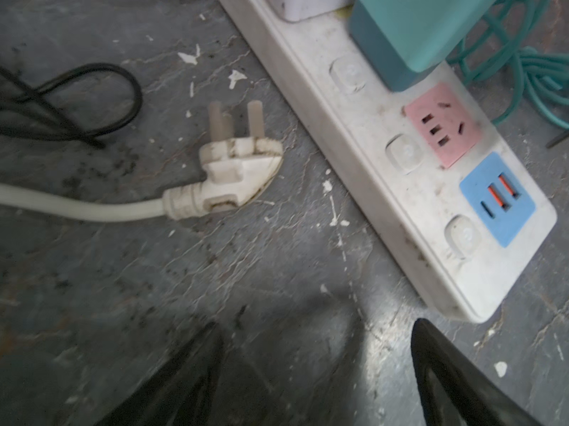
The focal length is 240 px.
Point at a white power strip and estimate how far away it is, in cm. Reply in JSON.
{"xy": [459, 268], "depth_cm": 10.1}
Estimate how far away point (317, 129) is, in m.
0.12
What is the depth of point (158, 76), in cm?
11.7
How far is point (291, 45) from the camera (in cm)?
10.4
